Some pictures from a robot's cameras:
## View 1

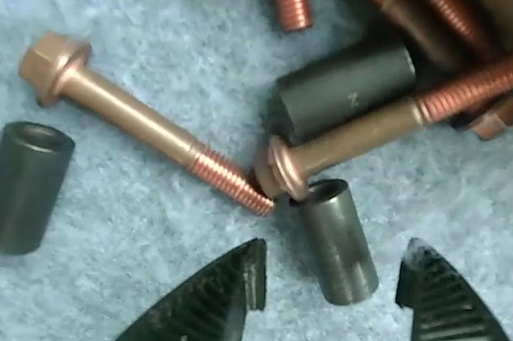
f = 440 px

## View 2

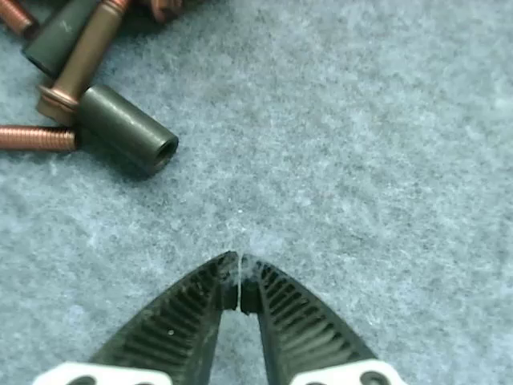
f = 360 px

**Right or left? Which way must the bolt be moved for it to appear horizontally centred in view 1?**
right

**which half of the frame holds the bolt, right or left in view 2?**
left

